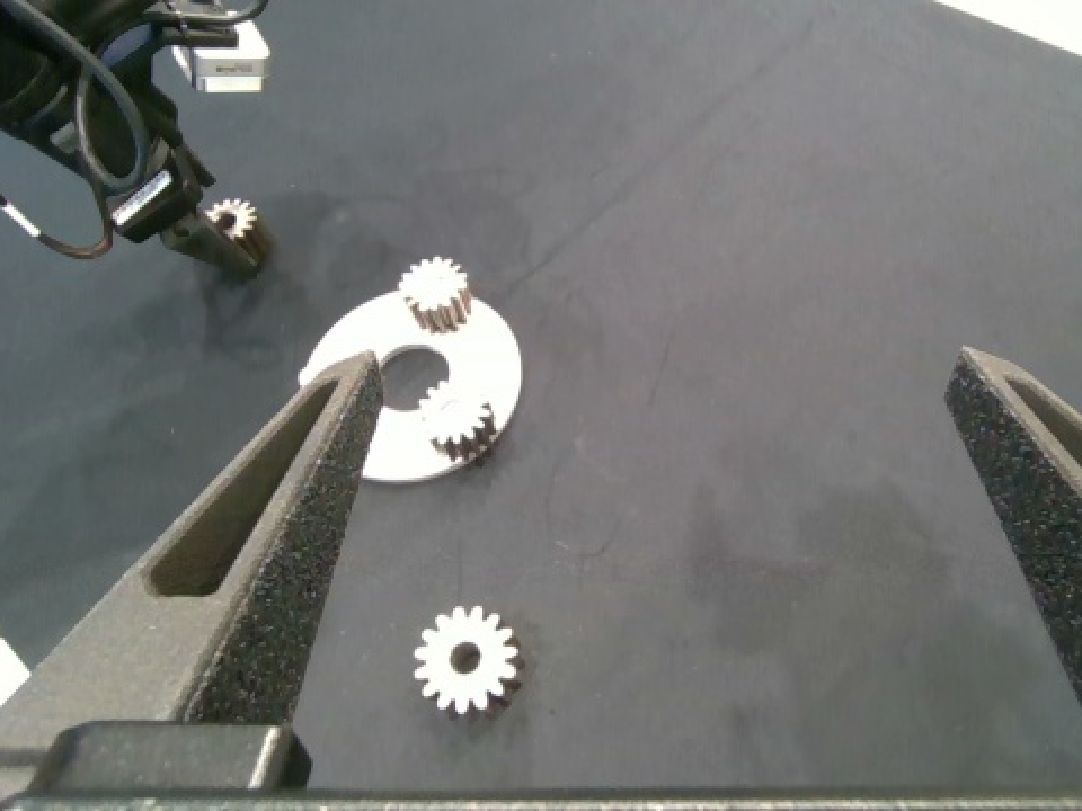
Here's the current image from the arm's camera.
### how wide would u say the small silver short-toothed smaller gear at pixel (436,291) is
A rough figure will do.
About 4 centimetres

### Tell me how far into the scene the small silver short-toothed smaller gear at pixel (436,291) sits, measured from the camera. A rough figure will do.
About 46 centimetres

